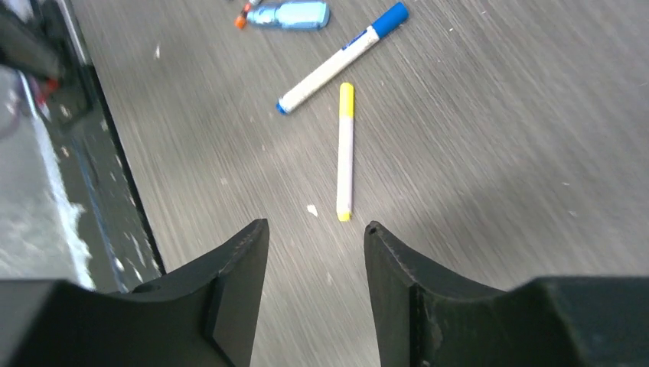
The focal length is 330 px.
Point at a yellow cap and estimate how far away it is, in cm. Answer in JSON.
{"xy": [345, 87], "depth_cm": 29.7}
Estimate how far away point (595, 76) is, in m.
0.236
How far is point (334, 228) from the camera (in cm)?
30.2
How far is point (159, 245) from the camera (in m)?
0.376
